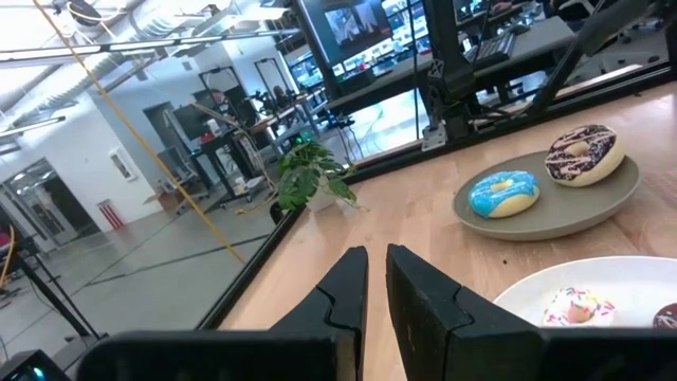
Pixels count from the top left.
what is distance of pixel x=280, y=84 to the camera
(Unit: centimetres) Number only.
428.3
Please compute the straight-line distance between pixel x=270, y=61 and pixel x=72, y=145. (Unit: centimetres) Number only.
264.5
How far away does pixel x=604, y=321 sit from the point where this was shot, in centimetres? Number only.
23.0
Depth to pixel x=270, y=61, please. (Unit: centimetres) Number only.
431.6
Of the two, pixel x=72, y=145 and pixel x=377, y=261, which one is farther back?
pixel x=72, y=145
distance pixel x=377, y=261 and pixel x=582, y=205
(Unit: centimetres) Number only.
24.0
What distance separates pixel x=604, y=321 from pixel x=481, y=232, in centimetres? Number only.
16.2
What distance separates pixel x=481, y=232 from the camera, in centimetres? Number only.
38.5
